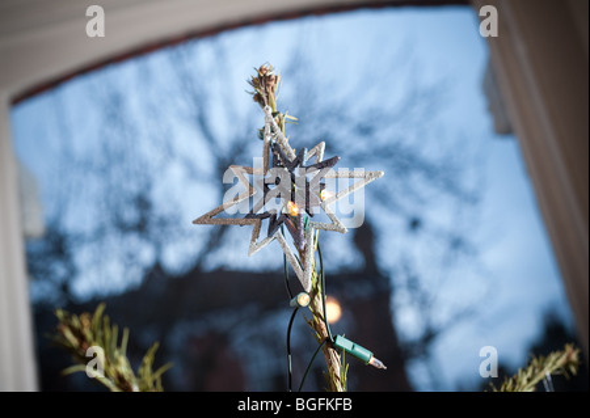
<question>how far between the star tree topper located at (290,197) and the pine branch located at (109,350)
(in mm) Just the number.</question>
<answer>156</answer>
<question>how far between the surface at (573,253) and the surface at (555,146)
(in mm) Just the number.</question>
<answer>102</answer>
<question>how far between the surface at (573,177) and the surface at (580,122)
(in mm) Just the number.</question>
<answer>54</answer>
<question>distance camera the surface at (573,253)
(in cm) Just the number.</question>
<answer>59.0</answer>
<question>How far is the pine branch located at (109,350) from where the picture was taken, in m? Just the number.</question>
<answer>0.407</answer>
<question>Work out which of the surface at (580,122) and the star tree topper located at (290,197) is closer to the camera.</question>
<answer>star tree topper located at (290,197)</answer>
